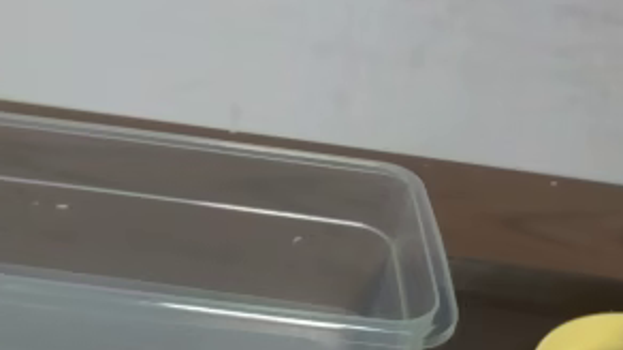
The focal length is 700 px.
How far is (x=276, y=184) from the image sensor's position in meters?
0.34

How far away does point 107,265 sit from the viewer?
36.4 centimetres

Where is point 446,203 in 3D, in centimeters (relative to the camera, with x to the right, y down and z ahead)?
(10.6, 2.4, 55.2)

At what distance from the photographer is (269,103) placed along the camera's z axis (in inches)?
23.91

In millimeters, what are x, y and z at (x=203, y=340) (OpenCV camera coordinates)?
(-36, 56, 228)

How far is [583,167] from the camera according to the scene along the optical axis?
2.050 feet

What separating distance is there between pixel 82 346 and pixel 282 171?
5.41 inches

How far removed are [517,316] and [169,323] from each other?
26.3 centimetres

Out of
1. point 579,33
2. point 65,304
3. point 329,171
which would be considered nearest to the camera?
point 65,304

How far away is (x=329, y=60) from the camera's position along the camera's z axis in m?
0.59

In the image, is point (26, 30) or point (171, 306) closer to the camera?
point (171, 306)

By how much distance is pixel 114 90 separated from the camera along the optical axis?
605mm

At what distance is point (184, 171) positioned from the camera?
33.6 centimetres

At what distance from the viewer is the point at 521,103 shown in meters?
0.60

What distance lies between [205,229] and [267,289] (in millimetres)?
49

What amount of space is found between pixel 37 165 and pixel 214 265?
0.10m

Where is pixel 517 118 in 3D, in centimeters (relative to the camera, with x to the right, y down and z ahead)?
(17.5, -4.7, 60.7)

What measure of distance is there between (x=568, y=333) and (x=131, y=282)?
24.3 cm

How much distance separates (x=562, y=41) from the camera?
0.58 meters

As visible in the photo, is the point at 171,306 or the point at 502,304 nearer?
the point at 171,306

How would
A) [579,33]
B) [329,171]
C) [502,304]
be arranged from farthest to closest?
[579,33]
[502,304]
[329,171]

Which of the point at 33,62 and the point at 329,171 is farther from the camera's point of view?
the point at 33,62

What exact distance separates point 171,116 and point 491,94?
275 millimetres
